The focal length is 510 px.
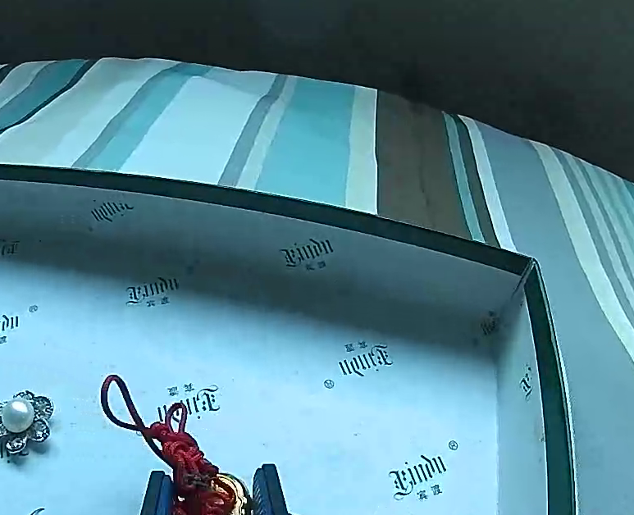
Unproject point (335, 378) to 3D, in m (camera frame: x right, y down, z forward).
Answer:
(0.006, 0.038, 0.156)

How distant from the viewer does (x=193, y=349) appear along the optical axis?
155 mm

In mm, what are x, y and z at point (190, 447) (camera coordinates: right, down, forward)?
(-33, 50, 122)

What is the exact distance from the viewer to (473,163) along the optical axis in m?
0.31

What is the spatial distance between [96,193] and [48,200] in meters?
0.02

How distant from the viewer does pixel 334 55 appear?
22.24 inches

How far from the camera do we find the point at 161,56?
1.895ft

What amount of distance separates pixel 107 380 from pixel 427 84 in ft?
1.77

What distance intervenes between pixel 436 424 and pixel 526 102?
21.20 inches

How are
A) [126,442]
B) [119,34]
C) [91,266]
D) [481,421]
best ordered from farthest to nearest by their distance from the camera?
[119,34]
[91,266]
[481,421]
[126,442]

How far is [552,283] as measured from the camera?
0.24 m

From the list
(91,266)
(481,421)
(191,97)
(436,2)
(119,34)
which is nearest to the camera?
(481,421)

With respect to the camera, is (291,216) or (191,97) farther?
(191,97)

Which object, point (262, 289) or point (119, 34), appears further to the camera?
point (119, 34)

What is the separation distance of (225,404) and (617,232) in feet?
0.93

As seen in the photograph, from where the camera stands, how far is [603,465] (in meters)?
0.15

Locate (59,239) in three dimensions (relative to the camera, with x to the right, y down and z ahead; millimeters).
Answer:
(-99, -10, 178)

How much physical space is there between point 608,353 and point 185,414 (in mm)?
179

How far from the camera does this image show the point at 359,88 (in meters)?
0.36

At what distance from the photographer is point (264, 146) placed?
0.26 metres

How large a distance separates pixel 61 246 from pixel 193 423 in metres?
0.09

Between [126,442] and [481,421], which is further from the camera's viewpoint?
[481,421]

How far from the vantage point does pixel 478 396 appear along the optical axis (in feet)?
0.52
